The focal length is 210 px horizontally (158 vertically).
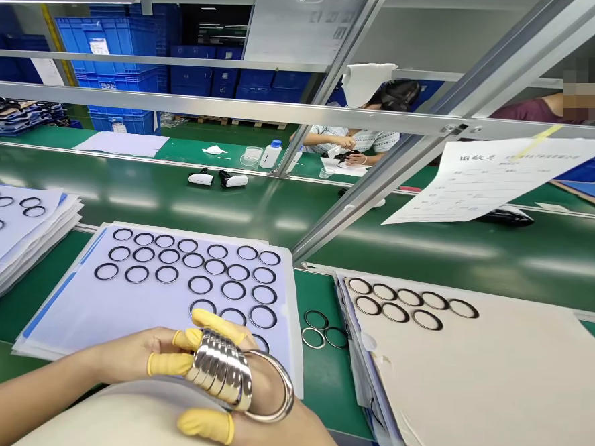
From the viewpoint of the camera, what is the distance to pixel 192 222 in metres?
1.198

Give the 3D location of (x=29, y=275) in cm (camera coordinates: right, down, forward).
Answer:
(-70.5, 21.2, 34.4)

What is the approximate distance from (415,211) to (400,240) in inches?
23.88

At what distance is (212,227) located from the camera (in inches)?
49.94

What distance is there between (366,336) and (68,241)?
883 mm

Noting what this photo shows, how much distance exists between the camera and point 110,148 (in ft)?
2.973

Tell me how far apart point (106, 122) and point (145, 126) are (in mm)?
285

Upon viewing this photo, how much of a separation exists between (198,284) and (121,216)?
84.8 cm

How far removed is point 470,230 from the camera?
1.170m

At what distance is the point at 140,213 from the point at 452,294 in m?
1.304

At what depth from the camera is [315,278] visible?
74.6cm

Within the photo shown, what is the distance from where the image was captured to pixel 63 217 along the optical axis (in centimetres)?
39.6

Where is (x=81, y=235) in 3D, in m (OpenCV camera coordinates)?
(-0.695, 0.067, 0.505)

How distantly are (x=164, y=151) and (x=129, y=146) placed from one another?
0.790 feet

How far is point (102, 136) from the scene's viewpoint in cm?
103.1

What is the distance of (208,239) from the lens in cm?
55.6

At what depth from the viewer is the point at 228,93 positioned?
3621 millimetres

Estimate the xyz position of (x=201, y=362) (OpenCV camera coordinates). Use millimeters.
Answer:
(-71, 153, 164)
